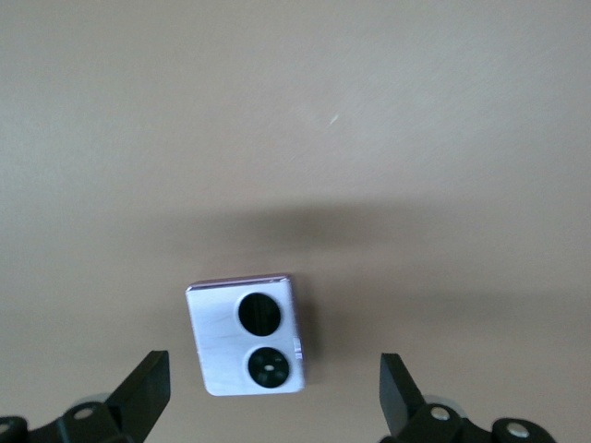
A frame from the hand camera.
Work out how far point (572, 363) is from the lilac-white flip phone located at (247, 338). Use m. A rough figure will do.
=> 0.22 m
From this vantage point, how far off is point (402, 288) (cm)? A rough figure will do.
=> 24 cm
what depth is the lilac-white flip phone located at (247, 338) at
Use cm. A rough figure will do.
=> 25 cm
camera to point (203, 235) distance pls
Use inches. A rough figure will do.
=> 10 in
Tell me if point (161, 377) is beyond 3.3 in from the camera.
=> Yes
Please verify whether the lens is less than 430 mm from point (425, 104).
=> Yes
